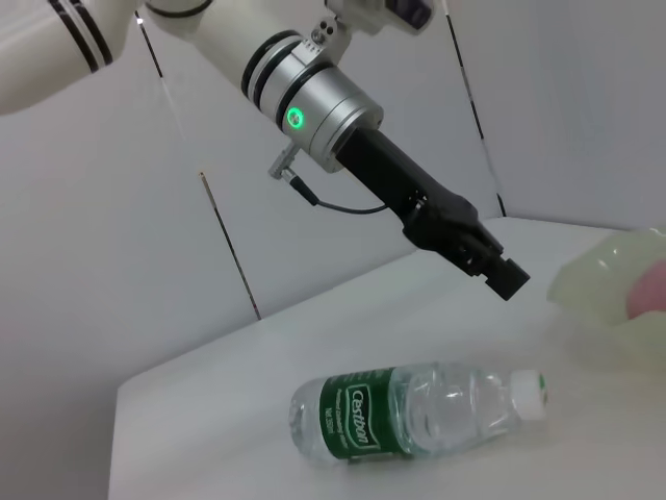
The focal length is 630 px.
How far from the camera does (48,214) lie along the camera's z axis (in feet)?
2.61

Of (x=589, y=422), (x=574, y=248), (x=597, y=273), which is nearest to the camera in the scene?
(x=589, y=422)

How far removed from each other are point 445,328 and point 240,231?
353 mm

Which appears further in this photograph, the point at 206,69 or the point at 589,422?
the point at 206,69

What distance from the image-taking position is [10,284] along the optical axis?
0.79m

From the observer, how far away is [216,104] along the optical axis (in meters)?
0.82

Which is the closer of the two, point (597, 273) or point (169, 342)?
point (597, 273)

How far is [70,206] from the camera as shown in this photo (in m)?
0.80

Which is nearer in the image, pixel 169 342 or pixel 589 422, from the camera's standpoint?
pixel 589 422

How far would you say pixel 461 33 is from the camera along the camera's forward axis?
2.842ft

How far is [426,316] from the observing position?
2.278 ft

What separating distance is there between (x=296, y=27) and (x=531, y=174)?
365mm

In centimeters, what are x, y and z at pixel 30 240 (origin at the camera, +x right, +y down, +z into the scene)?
(-38.6, -1.4, 79.4)

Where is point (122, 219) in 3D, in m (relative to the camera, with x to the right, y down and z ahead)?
(-0.283, -0.042, 0.824)

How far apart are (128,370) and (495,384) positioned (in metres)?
0.59

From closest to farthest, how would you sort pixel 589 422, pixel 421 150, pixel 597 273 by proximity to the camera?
pixel 589 422, pixel 597 273, pixel 421 150

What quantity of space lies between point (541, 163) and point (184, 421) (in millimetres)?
533

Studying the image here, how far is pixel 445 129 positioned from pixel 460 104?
4.1 centimetres

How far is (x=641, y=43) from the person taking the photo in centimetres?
59.1

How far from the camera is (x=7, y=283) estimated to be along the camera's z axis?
79.3cm

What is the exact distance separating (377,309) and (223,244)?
0.795 ft

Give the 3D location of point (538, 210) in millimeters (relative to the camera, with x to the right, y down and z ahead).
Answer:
(271, -56, 865)

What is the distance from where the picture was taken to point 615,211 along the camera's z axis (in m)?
0.72
